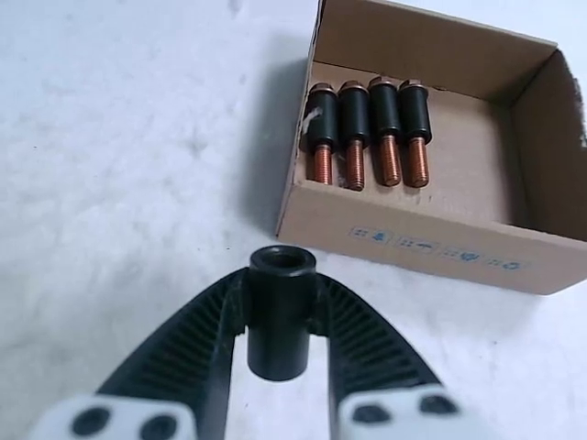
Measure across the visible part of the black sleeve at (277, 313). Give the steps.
Actual size ~ 2.0 cm
Edge pixels: (249, 313), (315, 313)
Apparent size = 315 - 249 = 66 px
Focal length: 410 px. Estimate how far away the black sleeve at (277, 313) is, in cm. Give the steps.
Depth = focal length * actual size / apparent size = 410 * 2.0 / 66 = 12.4 cm
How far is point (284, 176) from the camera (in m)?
0.234
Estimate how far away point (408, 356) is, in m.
0.093
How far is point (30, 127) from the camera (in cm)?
22.2
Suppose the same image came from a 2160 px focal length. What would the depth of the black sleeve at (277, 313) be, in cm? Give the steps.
Depth = focal length * actual size / apparent size = 2160 * 2.0 / 66 = 65.5 cm
